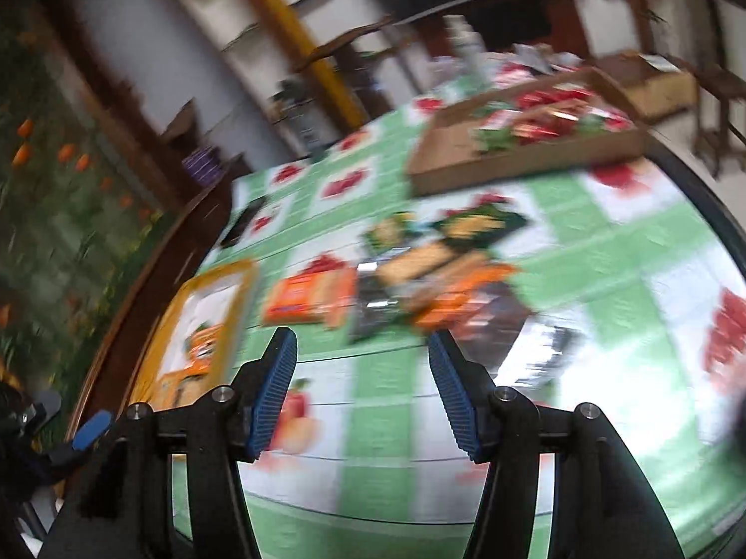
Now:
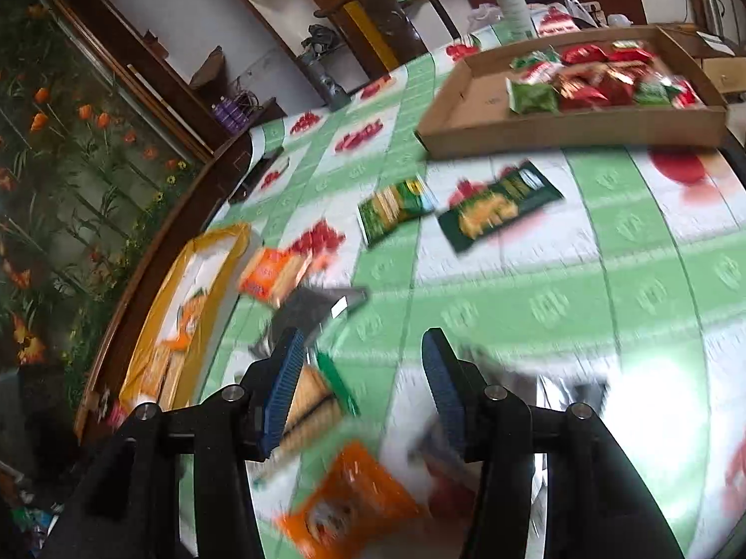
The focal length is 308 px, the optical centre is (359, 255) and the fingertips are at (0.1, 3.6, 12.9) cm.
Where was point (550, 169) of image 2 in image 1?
[515, 191]
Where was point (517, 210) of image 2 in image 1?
[491, 224]
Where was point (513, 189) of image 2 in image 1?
[486, 209]
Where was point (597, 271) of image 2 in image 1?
[558, 254]
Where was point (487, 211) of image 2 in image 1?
[470, 227]
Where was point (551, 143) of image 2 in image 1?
[513, 172]
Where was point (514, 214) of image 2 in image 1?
[490, 227]
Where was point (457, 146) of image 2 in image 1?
[439, 182]
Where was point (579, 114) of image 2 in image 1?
[532, 148]
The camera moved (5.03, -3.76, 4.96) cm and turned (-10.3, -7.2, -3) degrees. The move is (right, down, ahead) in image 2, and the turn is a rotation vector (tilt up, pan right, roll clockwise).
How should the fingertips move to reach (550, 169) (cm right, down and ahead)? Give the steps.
Match in image 1: (515, 191)
Lens distortion: too large to triangulate
Estimated depth ≈ 20.8 cm
Right of the camera ≈ 15.5 cm
Down from the camera ≈ -7.0 cm
From the fingertips = (right, down, depth) - fingertips = (15.5, -7.0, 20.8) - (0.1, 3.6, 12.9) = (15.4, -10.6, 7.9) cm
Would the fingertips close on that exact spot? no
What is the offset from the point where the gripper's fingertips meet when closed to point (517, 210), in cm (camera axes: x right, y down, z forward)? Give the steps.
Match in image 1: (491, 224)
Lens distortion: significant, but it mostly cancels in the depth
Corrected for the turn = (491, 224) rotated by (10.3, 7.2, 3) degrees = (549, 171)
Shift in y = 171 - 210 = -39 px
Pixels from centre = 171 - 255 = -84 px
Depth = (focal length × move down - pixels from centre × move ahead) / shift = (308 × (-3.76) - (-84) × 4.96) / (-39) = (-1158.08 - (-416.64)) / (-39) = -741.44 / (-39) = 19.0 cm
Right of the camera ≈ 10.8 cm
Down from the camera ≈ -3.1 cm
From the fingertips = (right, down, depth) - fingertips = (10.8, -3.1, 19.0) - (0.1, 3.6, 12.9) = (10.7, -6.7, 6.1) cm
Would the fingertips close on that exact spot? no
